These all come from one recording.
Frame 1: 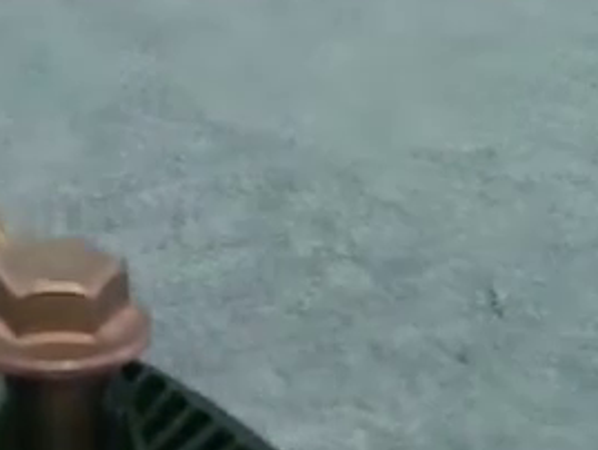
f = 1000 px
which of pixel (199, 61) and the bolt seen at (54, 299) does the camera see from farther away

Pixel (199, 61).

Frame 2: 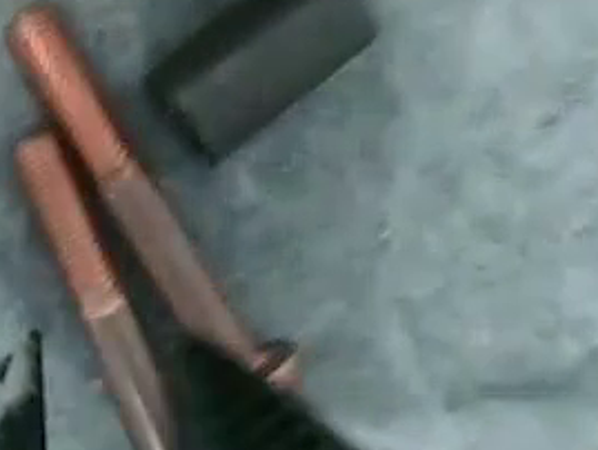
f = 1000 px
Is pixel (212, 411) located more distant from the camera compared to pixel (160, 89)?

No.

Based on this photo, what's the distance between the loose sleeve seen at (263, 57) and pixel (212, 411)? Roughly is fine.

5cm.

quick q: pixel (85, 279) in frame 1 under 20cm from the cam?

Yes.

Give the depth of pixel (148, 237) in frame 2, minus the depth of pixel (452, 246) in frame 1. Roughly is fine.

-24cm.

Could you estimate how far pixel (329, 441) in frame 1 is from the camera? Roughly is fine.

29cm.

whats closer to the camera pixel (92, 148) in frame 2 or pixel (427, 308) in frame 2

Pixel (92, 148) in frame 2.

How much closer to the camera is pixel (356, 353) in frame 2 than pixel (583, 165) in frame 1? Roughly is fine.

29cm.

